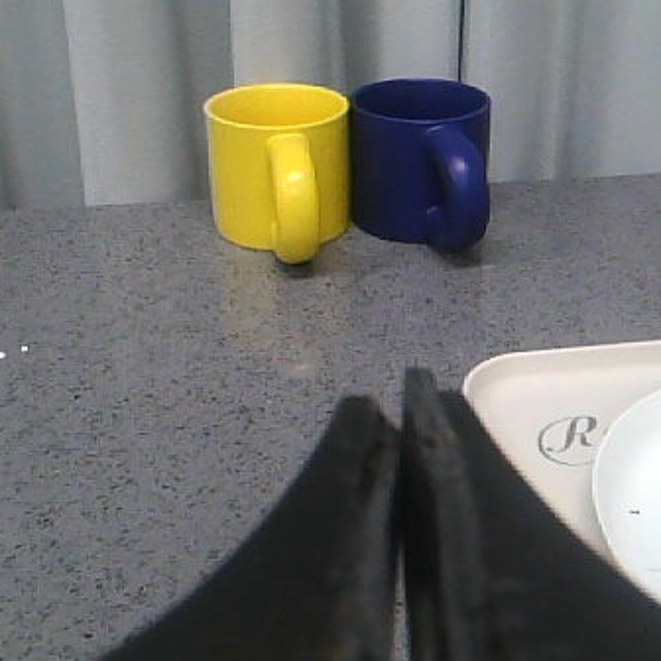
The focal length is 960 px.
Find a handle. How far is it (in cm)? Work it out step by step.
Position in the image: (298, 207)
Endpoints: (291, 134), (296, 262)
Span in pixels = sqrt((296 - 291)^2 + (262 - 134)^2) = 128 px
Physical span ≈ 7.3 cm
Depth = focal length * physical span / span in pixels = 960 * 7.3 / 128 = 54.8 cm
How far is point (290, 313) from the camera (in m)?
0.521
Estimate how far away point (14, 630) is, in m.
0.330
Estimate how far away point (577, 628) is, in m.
0.068
